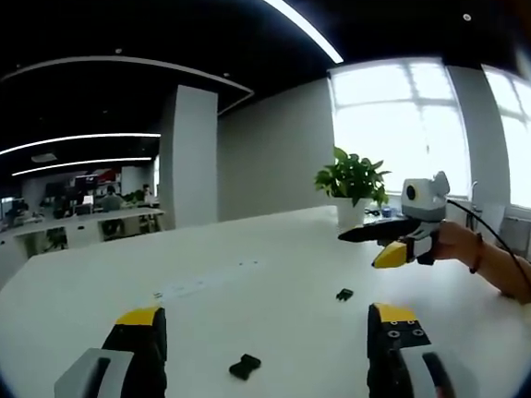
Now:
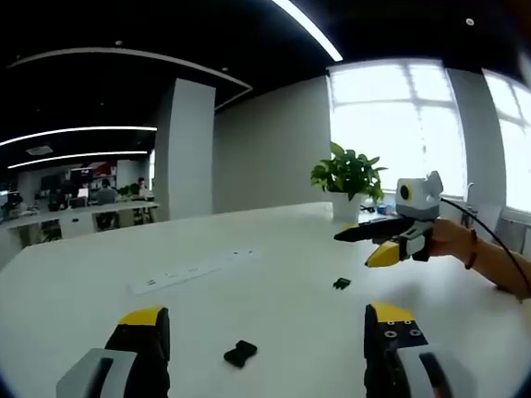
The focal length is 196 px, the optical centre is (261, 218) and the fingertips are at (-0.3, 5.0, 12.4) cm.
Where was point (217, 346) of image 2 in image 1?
[222, 360]
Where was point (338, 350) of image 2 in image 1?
[339, 361]
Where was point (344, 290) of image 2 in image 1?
[348, 301]
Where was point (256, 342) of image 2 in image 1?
[259, 355]
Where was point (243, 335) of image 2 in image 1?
[247, 348]
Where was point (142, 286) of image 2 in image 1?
[149, 299]
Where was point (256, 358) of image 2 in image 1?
[259, 371]
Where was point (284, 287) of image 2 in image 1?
[288, 299]
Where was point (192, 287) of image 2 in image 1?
[197, 299]
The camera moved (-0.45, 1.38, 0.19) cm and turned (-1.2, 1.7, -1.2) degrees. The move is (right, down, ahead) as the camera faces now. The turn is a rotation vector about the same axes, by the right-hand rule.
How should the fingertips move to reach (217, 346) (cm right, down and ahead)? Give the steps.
Match in image 1: (222, 360)
Lens distortion: too large to triangulate
Depth ≈ 16.2 cm
Right of the camera ≈ -4.4 cm
Down from the camera ≈ 12.8 cm
From the fingertips = (right, down, depth) - fingertips = (-4.4, 12.8, 16.2) - (-0.3, 5.0, 12.4) = (-4.1, 7.8, 3.8) cm
Between the fingers? no
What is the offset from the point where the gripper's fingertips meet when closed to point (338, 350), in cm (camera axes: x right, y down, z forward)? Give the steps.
Match in image 1: (339, 361)
Lens distortion: too large to triangulate
Depth ≈ 15.0 cm
Right of the camera ≈ 7.6 cm
Down from the camera ≈ 13.0 cm
From the fingertips = (right, down, depth) - fingertips = (7.6, 13.0, 15.0) - (-0.3, 5.0, 12.4) = (7.9, 8.0, 2.6) cm
Between the fingers? no
